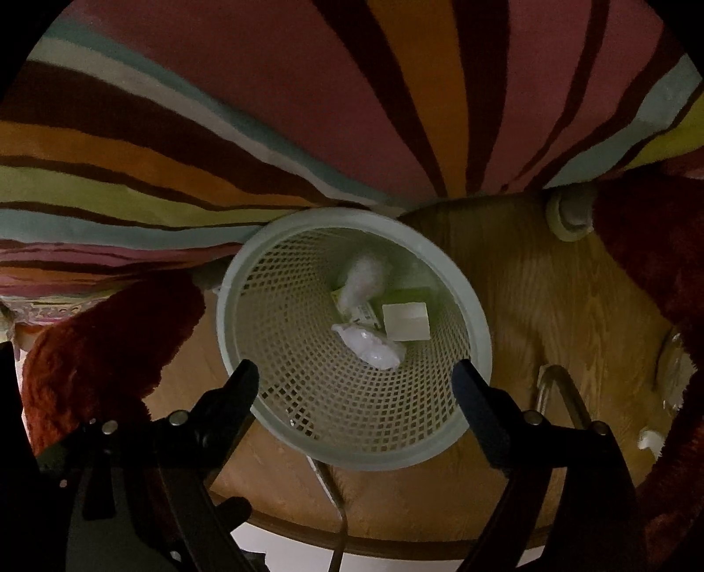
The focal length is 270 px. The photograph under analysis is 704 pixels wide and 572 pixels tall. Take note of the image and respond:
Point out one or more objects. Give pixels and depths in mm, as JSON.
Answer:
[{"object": "wood floor", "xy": [550, 307], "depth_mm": 367}, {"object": "striped cloth", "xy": [308, 109], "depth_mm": 65}]

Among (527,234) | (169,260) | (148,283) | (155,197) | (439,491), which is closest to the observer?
(155,197)

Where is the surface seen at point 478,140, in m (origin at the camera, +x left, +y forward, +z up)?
(-0.054, 0.096, 0.065)

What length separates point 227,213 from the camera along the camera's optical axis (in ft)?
0.458

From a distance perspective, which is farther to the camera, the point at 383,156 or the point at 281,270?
the point at 281,270

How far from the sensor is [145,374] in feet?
0.806

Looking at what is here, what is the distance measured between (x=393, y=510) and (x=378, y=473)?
17.6cm

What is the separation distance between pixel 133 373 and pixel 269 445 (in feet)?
1.609

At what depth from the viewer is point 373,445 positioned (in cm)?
24.5

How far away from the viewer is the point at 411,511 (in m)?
0.537

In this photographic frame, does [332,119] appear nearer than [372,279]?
Yes

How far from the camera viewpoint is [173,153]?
67 mm

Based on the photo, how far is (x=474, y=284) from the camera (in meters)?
0.395

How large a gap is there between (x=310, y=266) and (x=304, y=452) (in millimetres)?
222

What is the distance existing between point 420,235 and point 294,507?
0.920 meters

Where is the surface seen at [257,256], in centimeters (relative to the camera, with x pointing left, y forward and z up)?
(8.6, 22.2, 2.9)

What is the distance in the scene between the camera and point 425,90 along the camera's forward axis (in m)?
0.061

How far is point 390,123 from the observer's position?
0.079 metres
